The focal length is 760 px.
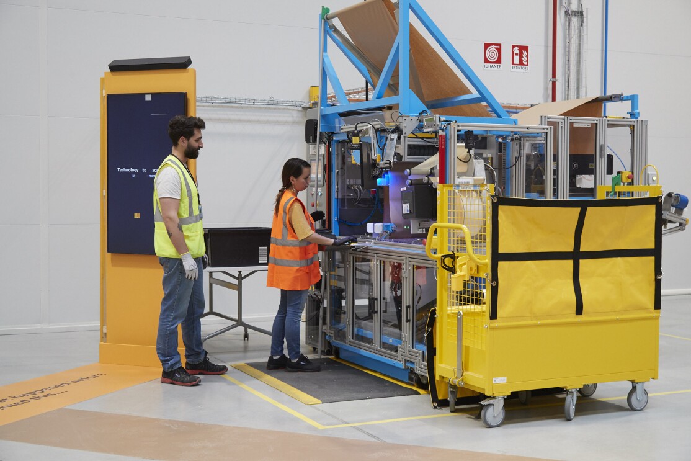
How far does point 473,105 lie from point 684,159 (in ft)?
18.5

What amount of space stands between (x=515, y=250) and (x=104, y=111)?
11.7 feet

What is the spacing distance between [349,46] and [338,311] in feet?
7.60

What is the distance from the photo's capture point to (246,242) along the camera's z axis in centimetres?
679

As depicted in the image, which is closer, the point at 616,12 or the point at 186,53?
the point at 186,53

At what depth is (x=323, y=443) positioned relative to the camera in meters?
4.12

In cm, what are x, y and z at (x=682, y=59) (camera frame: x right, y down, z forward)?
(473, -240, 1070)

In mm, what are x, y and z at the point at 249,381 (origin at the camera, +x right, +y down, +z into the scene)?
(-710, 1117, 5645)

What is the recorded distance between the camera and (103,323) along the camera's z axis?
20.4 ft

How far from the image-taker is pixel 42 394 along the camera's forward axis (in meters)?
5.19

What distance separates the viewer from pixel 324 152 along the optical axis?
6668 mm

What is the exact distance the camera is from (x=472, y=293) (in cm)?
481

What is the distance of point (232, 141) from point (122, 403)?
406 cm

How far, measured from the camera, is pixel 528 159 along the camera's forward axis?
5.88 m

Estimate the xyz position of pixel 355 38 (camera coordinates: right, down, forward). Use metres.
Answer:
(0.08, -1.64, 6.50)

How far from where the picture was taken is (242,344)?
717 centimetres

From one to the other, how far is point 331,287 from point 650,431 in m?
2.82

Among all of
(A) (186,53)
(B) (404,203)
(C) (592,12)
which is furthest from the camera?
(C) (592,12)

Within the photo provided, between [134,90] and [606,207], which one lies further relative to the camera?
[134,90]

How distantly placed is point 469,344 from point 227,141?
15.3 feet

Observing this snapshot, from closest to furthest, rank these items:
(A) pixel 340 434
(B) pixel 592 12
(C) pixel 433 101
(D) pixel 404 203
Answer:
1. (A) pixel 340 434
2. (D) pixel 404 203
3. (C) pixel 433 101
4. (B) pixel 592 12

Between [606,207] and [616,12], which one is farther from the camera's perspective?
[616,12]

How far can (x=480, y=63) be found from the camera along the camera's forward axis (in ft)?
31.2
